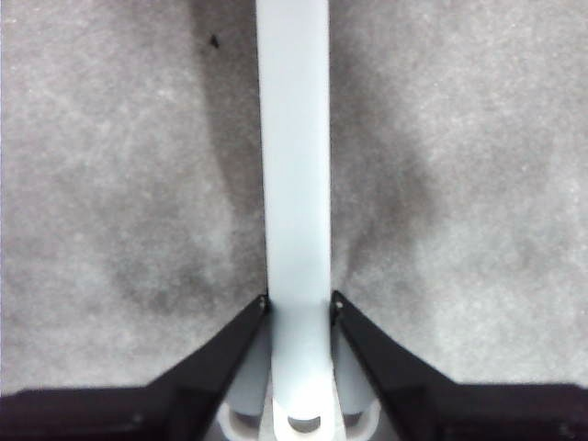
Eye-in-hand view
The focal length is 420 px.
Find the depth of the grey handle at (x=294, y=183). I need it in cm. Just the number.

10.9

which is nearer, point (x=299, y=288) or point (x=505, y=118)

point (x=299, y=288)

Find the depth of point (x=381, y=257). I need it in cm. Just the number.

13.6

Depth estimate for point (x=221, y=38), please. I need it in cm. Just the number.

12.9

Depth reading at point (x=157, y=62) (cm)? Just the number.

12.9

Could you check if point (x=83, y=301) is closer to the camera than 8 cm? (Y/N)

N

How far do you reckon the grey handle at (x=294, y=183) is from point (x=157, y=62) (cm)? Just the number.

6.1

